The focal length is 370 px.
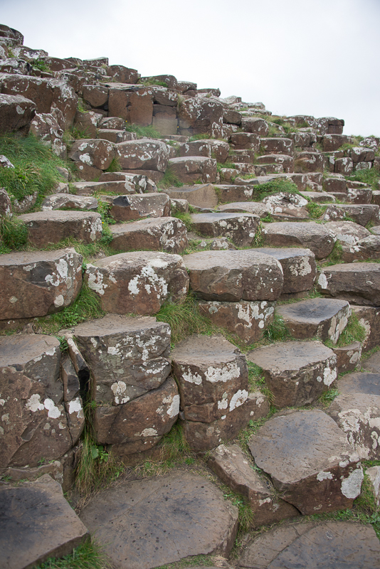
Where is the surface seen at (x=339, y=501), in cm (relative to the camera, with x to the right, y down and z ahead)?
(123, 179, 308)

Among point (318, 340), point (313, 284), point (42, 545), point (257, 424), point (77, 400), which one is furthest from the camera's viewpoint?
point (313, 284)

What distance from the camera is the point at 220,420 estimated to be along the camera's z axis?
11.0ft

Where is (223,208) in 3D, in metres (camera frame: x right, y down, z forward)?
(0.58, -1.31, 6.49)

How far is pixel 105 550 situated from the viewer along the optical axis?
2.54 m

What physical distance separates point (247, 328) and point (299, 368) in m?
0.73

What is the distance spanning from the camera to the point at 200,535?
266cm

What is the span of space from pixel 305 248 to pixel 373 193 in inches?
212

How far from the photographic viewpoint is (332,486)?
3.05 meters

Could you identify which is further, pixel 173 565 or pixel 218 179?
pixel 218 179

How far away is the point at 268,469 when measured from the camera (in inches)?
123

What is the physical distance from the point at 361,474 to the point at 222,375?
1381 millimetres

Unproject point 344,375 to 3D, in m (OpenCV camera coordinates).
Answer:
(1.84, 1.08, 4.48)

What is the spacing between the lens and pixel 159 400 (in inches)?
127

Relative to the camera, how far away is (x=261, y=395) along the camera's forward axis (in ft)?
11.9

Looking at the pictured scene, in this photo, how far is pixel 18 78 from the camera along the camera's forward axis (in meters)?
6.34

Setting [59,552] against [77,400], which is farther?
[77,400]

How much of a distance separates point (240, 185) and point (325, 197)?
6.23 feet

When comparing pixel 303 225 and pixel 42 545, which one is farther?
pixel 303 225

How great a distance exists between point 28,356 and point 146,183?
12.3ft

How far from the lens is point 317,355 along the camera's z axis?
3.96 metres

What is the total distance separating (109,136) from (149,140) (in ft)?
3.75

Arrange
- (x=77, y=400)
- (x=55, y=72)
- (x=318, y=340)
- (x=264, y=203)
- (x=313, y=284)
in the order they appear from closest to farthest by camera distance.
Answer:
(x=77, y=400)
(x=318, y=340)
(x=313, y=284)
(x=264, y=203)
(x=55, y=72)
